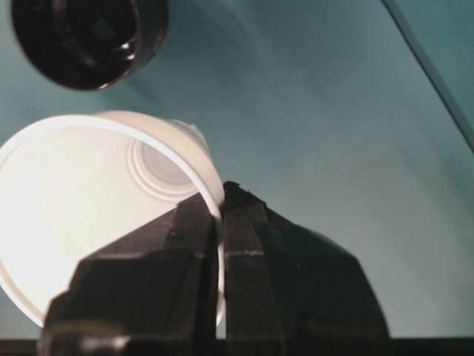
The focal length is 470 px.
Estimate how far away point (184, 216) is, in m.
0.093
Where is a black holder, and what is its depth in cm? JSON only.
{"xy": [85, 38], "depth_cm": 29.8}
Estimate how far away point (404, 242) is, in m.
0.347
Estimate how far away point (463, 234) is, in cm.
33.9
